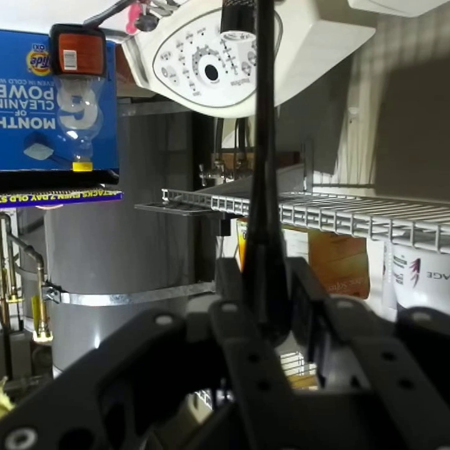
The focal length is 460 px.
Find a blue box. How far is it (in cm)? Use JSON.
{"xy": [16, 147], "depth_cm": 79.2}
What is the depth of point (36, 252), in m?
1.49
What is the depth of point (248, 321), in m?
0.12
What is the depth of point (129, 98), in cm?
112.7
